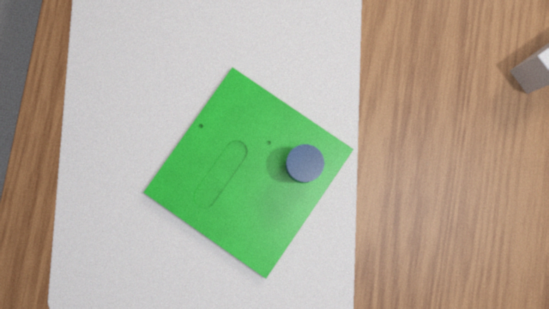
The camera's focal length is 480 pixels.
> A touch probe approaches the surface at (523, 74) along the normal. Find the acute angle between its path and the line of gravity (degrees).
90°
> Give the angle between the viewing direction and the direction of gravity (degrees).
5°
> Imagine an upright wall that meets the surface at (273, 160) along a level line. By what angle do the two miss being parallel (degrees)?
90°
